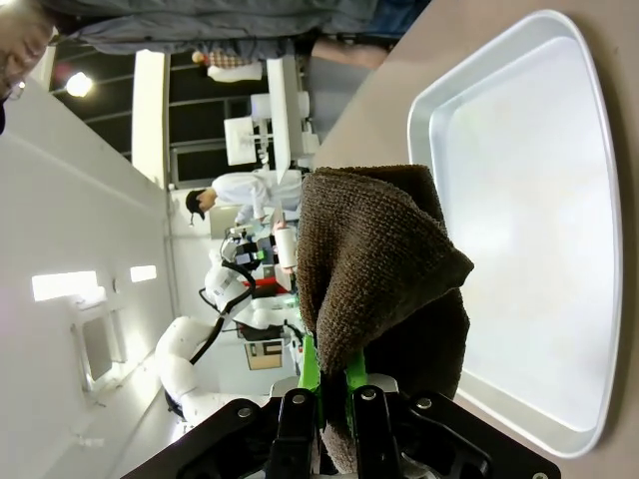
Which would the camera see as farther away: the hanging cloth near (379,268) or point (425,75)? Reply in plain English.
Between the hanging cloth near (379,268) and point (425,75), the greater distance from the camera belongs to point (425,75).
Which would the camera see as farther away: point (186,94) or point (579,42)? Reply in plain English.
Between point (186,94) and point (579,42), the greater distance from the camera belongs to point (186,94).
Which would the camera see as farther away: point (307,393) or point (238,129)? Reply in plain English.
Between point (307,393) and point (238,129), the greater distance from the camera belongs to point (238,129).
Which would the camera see as farther away: point (597,29) or point (420,303)? Reply in plain English.
Between point (597,29) and point (420,303), the greater distance from the camera belongs to point (597,29).
how far between the hanging cloth near (379,268) and point (186,94)
Give it in centimetres. Reply in plain English.
distance from the hanging cloth near (379,268) to point (186,94) is roughly 705.6 centimetres
